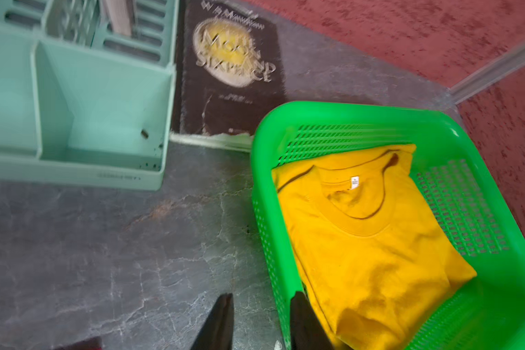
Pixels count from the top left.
Is the dark book at (233, 77)'s width under 6 cm?
Answer: No
